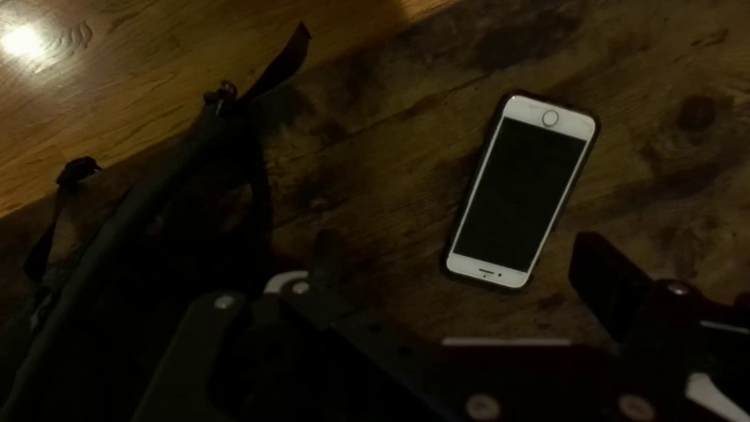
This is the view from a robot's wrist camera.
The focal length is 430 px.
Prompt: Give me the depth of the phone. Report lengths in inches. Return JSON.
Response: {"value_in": 11.5}

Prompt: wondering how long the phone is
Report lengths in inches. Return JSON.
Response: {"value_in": 5.4}

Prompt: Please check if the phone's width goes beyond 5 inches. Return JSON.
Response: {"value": false}

